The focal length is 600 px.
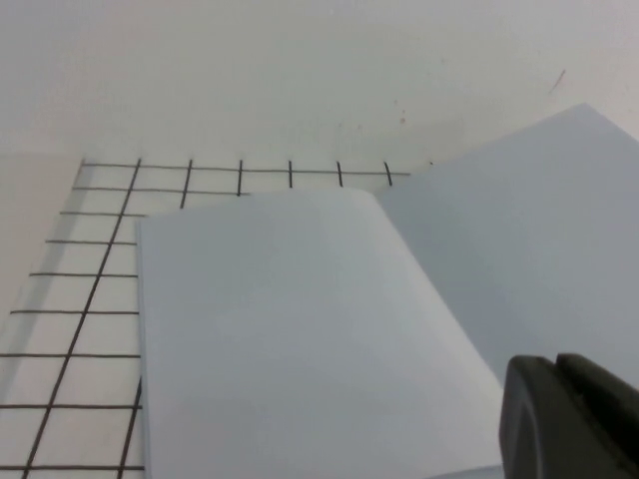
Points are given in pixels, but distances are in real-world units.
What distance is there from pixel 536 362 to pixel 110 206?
49.0 cm

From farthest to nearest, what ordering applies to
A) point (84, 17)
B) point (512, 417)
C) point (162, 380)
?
1. point (84, 17)
2. point (162, 380)
3. point (512, 417)

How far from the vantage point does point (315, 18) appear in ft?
1.717

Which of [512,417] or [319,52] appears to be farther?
[319,52]

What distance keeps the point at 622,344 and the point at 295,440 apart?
0.232m

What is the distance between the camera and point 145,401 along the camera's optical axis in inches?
14.54

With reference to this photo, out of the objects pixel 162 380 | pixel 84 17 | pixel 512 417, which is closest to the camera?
pixel 512 417

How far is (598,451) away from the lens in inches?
3.07

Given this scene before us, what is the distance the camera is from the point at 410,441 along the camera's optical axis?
1.159 feet

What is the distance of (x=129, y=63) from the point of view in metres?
0.538

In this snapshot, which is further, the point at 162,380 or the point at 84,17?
the point at 84,17

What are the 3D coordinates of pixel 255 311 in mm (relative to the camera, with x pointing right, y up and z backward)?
(-44, -47, -437)

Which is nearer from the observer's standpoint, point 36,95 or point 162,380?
point 162,380

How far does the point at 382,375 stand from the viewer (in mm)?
393

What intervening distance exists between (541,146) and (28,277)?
0.460 m

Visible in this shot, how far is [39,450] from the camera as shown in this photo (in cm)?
34.0

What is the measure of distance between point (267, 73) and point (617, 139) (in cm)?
32.1

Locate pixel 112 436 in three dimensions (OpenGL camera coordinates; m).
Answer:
(-0.117, -0.109, -0.350)

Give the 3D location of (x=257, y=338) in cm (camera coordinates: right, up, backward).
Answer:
(-4.0, -6.3, -41.5)

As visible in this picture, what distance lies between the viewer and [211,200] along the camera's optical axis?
1.823 feet

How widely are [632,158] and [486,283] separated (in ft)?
0.601

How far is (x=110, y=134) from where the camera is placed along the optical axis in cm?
58.4

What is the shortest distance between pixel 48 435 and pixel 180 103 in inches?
12.93
